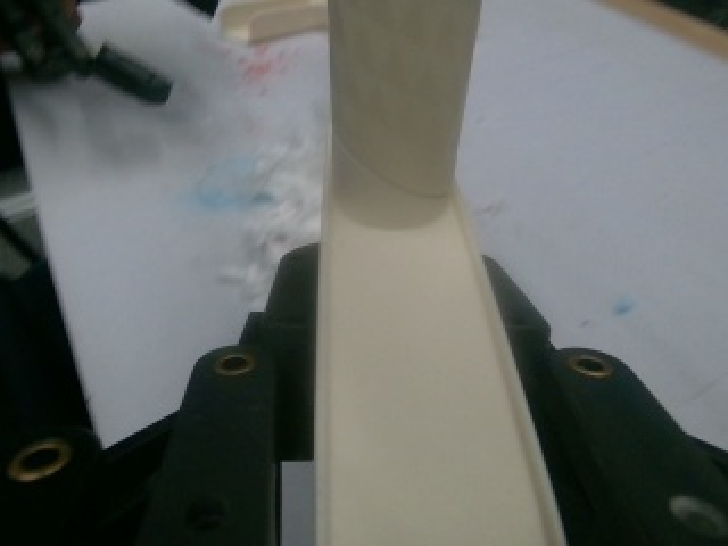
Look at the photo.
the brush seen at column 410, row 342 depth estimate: 0.080 m.
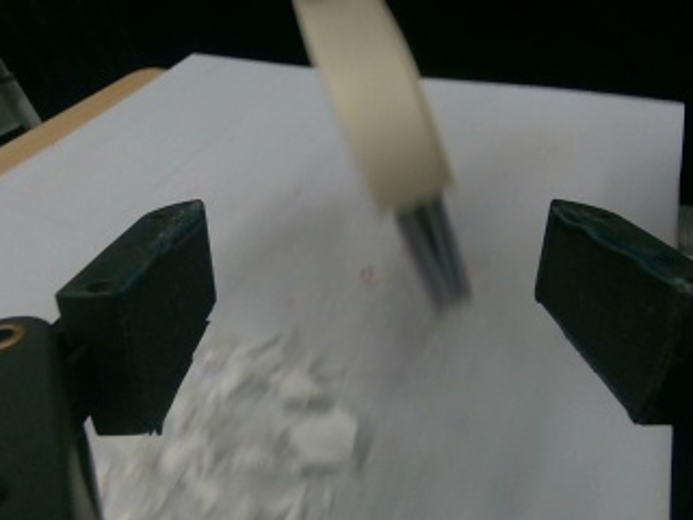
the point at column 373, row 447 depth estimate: 0.195 m.
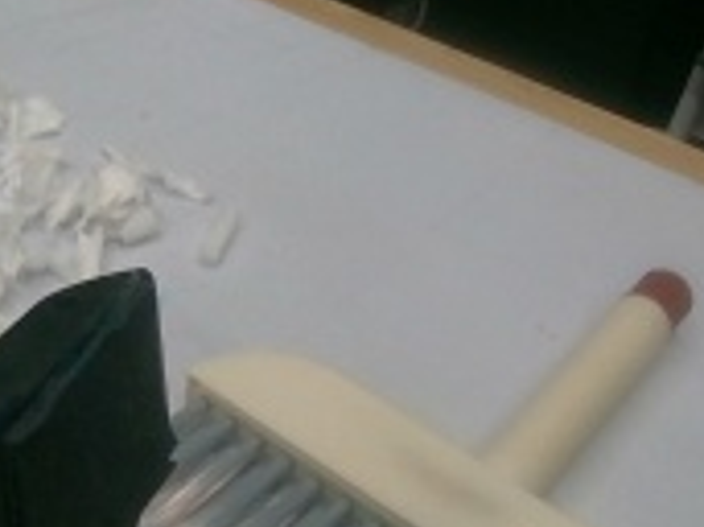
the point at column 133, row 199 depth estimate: 0.345 m.
